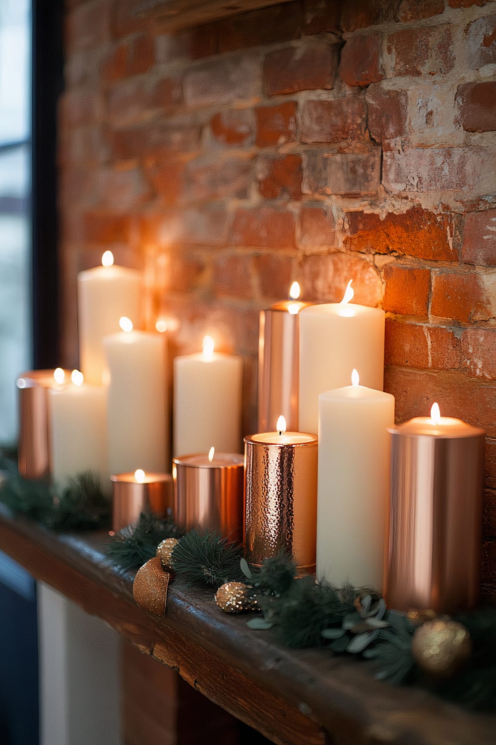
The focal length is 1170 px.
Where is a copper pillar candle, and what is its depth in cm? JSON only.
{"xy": [435, 514], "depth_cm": 122.5}
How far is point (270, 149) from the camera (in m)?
1.63
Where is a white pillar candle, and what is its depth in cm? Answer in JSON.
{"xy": [353, 485], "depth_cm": 131.8}
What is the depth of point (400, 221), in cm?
143.5
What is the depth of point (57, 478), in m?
1.77
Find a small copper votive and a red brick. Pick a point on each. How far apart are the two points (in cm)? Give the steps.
Small copper votive: at (281, 498), depth ~ 137.4 cm
Red brick: at (403, 234), depth ~ 143.3 cm
Offset across the image ~ 35.0 cm
Depth offset = 143.3 - 137.4 = 5.9 cm
Straight-line distance = sqrt(offset across the image**2 + depth offset**2) = sqrt(35.0**2 + 5.9**2) = 35.5 cm
